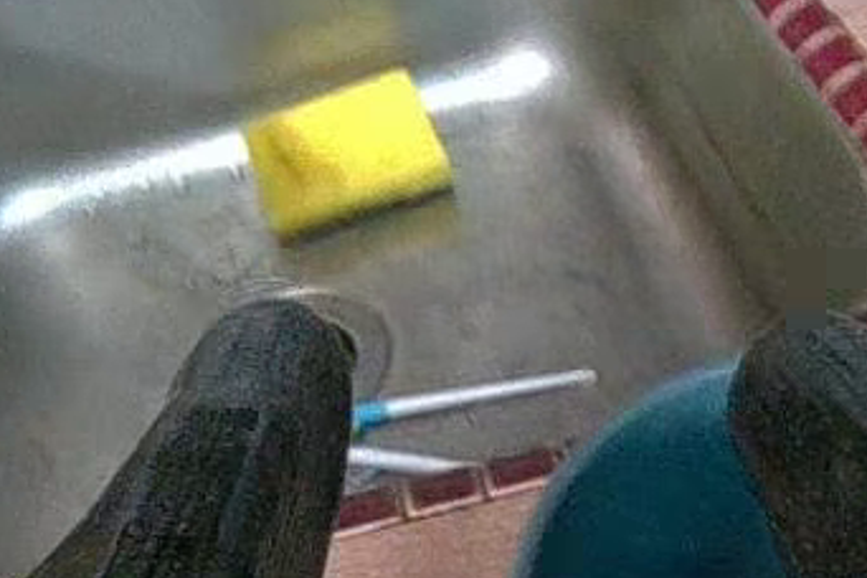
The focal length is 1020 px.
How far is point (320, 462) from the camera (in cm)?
8.8
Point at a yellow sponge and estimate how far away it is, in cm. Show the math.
Location: (351, 150)
Edge pixels: (257, 183), (432, 125)
Size in pixels = sqrt((432 - 257)^2 + (183 - 125)^2) = 184 px
Physical size: about 9.3 cm
Distance from the camera = focal length * physical size / size in pixels = 1020 * 9.3 / 184 = 51.6 cm
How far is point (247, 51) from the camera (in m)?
0.51
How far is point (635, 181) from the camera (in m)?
0.50
